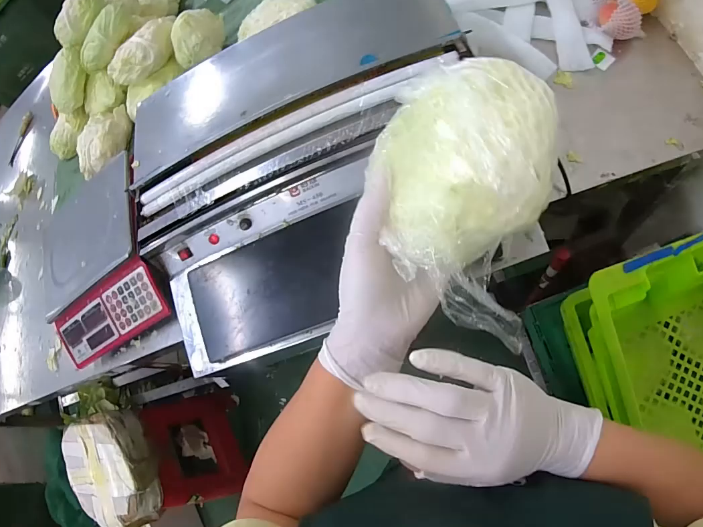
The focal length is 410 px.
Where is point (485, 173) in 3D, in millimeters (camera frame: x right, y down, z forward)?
(78, -53, 228)

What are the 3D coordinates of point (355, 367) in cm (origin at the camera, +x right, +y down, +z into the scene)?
(0.2, 7.4, 28.8)

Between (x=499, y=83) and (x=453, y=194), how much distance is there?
8.2 centimetres

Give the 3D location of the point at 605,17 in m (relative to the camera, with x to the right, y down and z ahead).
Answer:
(0.411, -0.431, 0.511)

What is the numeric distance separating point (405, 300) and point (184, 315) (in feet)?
1.235

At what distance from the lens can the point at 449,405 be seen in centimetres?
21.5

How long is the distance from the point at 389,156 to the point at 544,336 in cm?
57.4

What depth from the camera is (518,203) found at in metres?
0.233

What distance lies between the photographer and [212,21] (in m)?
0.715

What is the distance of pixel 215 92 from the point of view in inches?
20.86

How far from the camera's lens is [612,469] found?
0.230 meters

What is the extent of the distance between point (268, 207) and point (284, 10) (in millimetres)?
456

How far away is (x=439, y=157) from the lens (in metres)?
0.248

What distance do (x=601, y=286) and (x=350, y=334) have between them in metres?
0.302

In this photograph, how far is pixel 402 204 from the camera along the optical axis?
0.273 m

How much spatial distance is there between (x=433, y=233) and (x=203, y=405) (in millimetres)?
1506

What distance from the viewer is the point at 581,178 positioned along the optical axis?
0.515 meters

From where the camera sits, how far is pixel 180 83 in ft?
1.862
